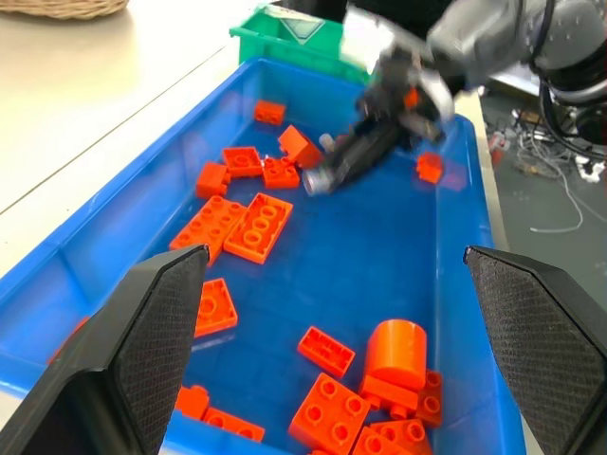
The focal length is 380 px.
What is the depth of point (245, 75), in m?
0.351
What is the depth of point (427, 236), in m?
0.313
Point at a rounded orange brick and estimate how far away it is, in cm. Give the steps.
Pixel: (396, 348)
Edges: (393, 383), (403, 320)
Size in pixels = √((403 - 393)² + (383 - 320)²) = 64 px
Physical size ≈ 3.5 cm
Depth = focal length · physical size / size in pixels = 380 · 3.5 / 64 = 20.8 cm
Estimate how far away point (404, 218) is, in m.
0.323
